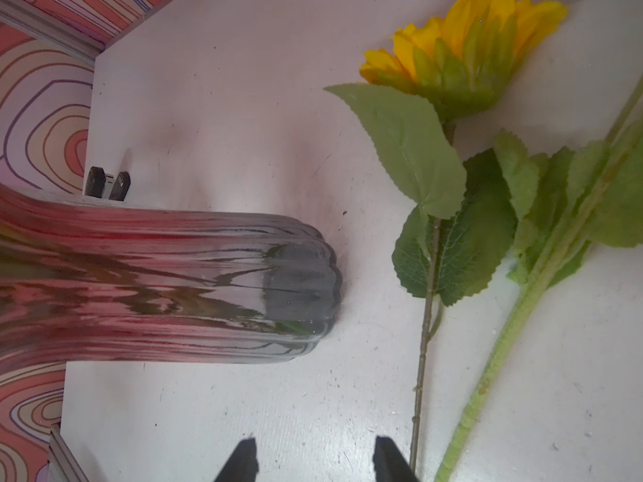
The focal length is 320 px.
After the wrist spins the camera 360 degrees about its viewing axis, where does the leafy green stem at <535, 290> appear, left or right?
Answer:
right
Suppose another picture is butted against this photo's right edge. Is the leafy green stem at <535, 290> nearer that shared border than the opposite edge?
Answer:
yes
